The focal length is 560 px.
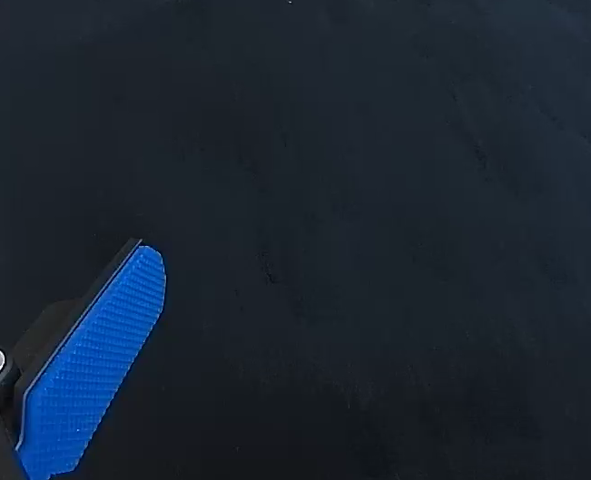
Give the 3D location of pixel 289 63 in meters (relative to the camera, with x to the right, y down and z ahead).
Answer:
(-0.003, -0.065, 0.203)

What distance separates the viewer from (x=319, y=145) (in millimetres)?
192

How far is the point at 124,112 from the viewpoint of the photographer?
0.20 meters

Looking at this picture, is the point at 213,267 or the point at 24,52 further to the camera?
the point at 24,52

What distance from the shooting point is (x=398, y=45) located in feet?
0.67

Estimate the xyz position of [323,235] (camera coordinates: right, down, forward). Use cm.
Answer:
(0.9, -0.2, 18.4)

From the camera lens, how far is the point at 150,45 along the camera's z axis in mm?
207

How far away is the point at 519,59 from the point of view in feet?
0.66

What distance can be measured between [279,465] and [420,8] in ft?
0.59

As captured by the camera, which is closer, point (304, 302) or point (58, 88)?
point (304, 302)

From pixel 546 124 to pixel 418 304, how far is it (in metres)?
0.09

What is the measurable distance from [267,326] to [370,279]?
3.6 cm

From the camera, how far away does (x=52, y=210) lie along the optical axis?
0.19 metres

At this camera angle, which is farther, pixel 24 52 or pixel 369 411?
pixel 24 52

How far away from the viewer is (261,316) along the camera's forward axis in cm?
17.7

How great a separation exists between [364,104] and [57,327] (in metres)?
0.14

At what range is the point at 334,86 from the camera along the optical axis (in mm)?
199

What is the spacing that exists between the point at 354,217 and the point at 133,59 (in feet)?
0.35

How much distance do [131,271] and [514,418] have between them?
0.12 metres

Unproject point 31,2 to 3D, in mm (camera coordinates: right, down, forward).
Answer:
(-122, -96, 214)

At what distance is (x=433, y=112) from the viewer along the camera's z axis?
0.641 ft
